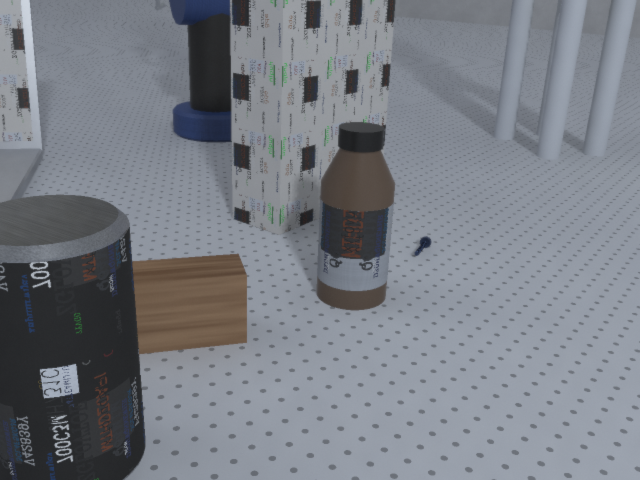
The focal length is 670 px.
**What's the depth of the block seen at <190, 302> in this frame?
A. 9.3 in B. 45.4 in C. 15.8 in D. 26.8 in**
C. 15.8 in

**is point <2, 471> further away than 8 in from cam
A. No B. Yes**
B. Yes

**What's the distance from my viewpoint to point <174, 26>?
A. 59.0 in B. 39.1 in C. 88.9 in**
C. 88.9 in

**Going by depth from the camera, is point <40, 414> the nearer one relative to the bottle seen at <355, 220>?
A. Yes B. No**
A. Yes

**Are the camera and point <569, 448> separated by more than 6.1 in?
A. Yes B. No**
A. Yes

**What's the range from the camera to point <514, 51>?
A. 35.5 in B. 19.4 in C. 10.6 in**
A. 35.5 in

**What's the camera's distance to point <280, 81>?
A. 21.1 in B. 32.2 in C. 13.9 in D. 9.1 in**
A. 21.1 in

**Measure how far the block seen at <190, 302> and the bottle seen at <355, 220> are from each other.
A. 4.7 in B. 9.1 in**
A. 4.7 in

